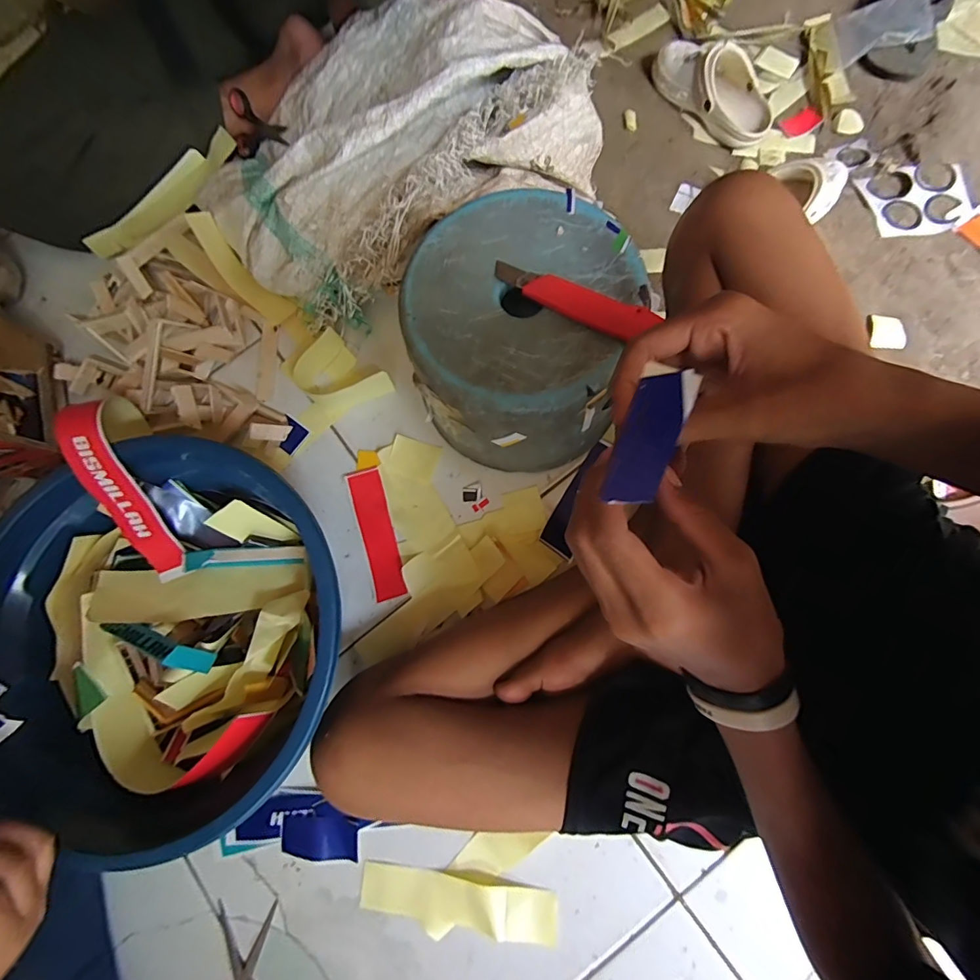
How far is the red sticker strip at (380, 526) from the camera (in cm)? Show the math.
Edge pixels: (362, 468), (394, 599)
Actual span: about 15.9 cm
Apparent span = sqrt((394 - 362)^2 + (599 - 468)^2) = 135 px
Focal length: about 460 px
Depth = focal length * actual span / apparent span = 460 * 15.9 / 135 = 54.2 cm
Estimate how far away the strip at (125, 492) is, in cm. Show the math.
Edge pixels: (68, 405), (165, 578)
Actual span: about 20.6 cm
Apparent span = sqrt((165 - 68)^2 + (578 - 405)^2) = 198 px
Depth = focal length * actual span / apparent span = 460 * 20.6 / 198 = 47.9 cm
